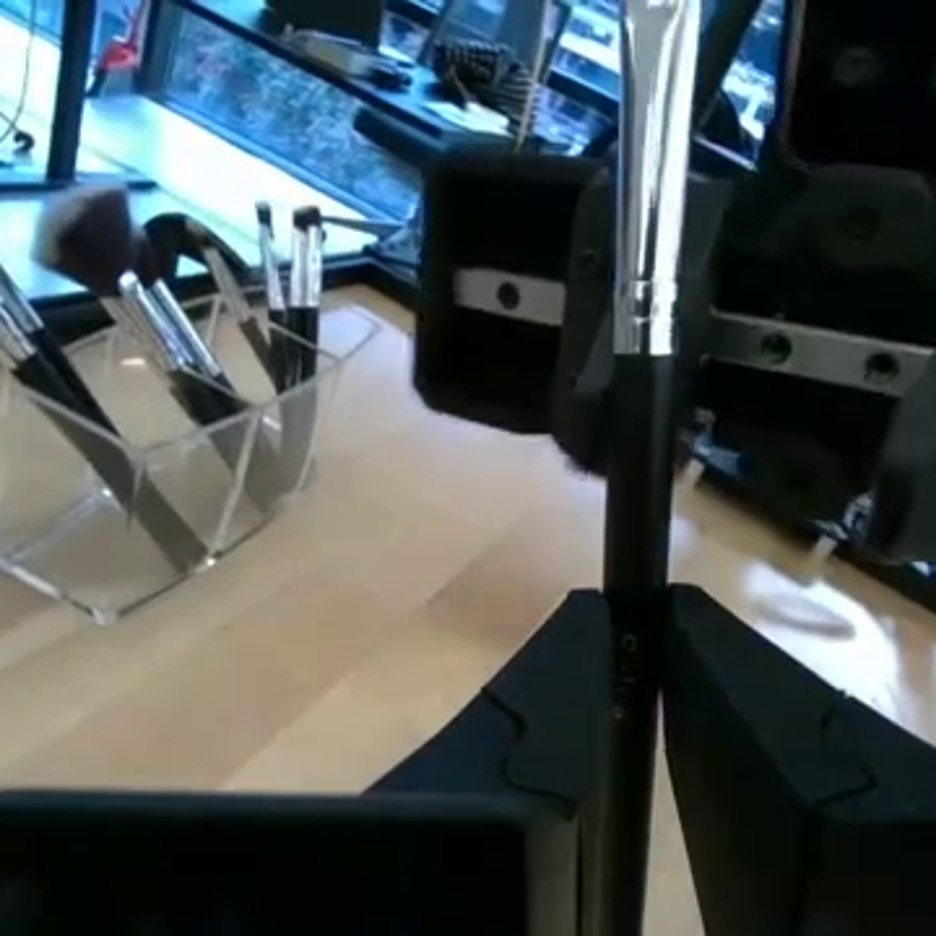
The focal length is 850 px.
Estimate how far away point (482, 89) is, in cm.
226.2
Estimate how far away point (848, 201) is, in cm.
16.3
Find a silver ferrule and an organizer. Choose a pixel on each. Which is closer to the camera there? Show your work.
Silver ferrule: pixel (666, 94), depth ≈ 8.9 cm
Organizer: pixel (89, 542), depth ≈ 32.9 cm
Depths: 8.9 < 32.9
Closer: silver ferrule
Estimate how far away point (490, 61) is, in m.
2.26
